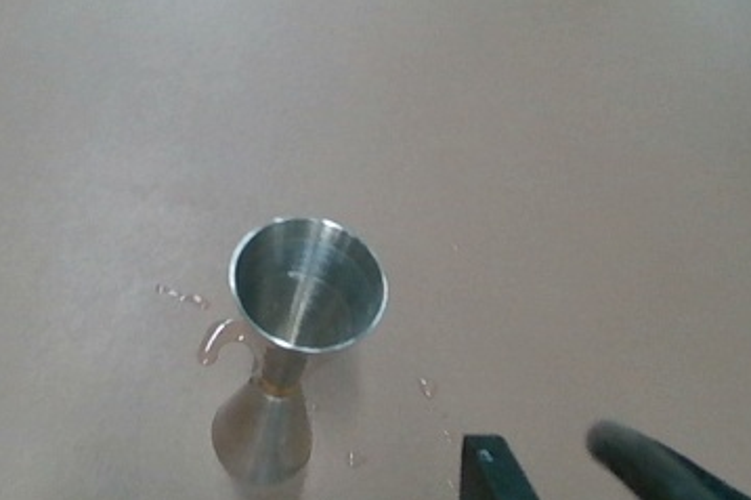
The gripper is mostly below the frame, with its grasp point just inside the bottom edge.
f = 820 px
**lateral offset of the jigger @ column 305, row 280 from the gripper fingers? Give it in cm. Format: JSON Count right as positive.**
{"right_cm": 2.1}

**The jigger @ column 305, row 280 — how far ahead of the fingertips along the approach axis? Give it in cm. Format: JSON**
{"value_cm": 10.7}

**on the wrist cam picture how far up or down is the jigger @ column 305, row 280 from where the fingers aim
Give it in cm. Format: JSON Count down as positive.**
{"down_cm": -1.6}

